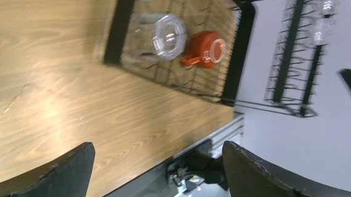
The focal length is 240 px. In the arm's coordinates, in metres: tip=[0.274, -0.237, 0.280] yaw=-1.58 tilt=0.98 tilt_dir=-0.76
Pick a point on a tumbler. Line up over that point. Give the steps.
Tumbler: pixel (161, 35)
Going straight down, the gripper lands at: (21, 99)
Error right in the image ~ 0.172 m
Error up in the image ~ 0.089 m
Image right, in the arm's axes = (cos(yaw), sin(yaw)) = (cos(-1.58), sin(-1.58)) = (-0.009, -1.000)
Image up, in the arm's axes = (-sin(yaw), cos(yaw)) = (1.000, -0.009)
Move = error right * image right + error up * image up = 0.172 * (-0.009, -1.000) + 0.089 * (1.000, -0.009) = (0.087, -0.173) m
Target = tip + move = (0.274, -0.237) + (0.087, -0.173) = (0.361, -0.410) m
Length of the move = sqrt(0.087**2 + (-0.173)**2) = 0.194 m
Lined up to begin with (within 0.02 m)? 0.194 >= 0.02, so no
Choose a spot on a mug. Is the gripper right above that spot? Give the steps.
Mug: pixel (206, 49)
Going straight down, the gripper lands at: (21, 99)
Error right in the image ~ 0.340 m
Error up in the image ~ 0.075 m
Image right, in the arm's axes = (cos(yaw), sin(yaw)) = (cos(-1.58), sin(-1.58)) = (-0.009, -1.000)
Image up, in the arm's axes = (-sin(yaw), cos(yaw)) = (1.000, -0.009)
Move = error right * image right + error up * image up = 0.340 * (-0.009, -1.000) + 0.075 * (1.000, -0.009) = (0.072, -0.341) m
Target = tip + move = (0.274, -0.237) + (0.072, -0.341) = (0.346, -0.578) m
Length of the move = sqrt(0.072**2 + (-0.341)**2) = 0.349 m
Lined up (within 0.02 m)? 0.349 >= 0.02, so no
